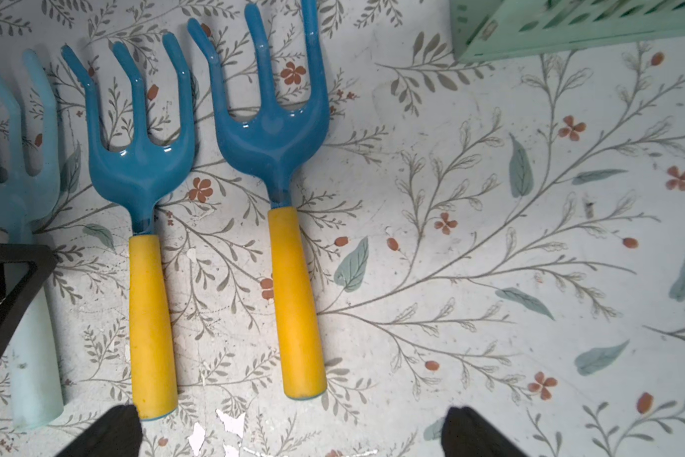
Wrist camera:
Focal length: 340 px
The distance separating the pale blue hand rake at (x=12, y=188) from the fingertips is 0.25m.
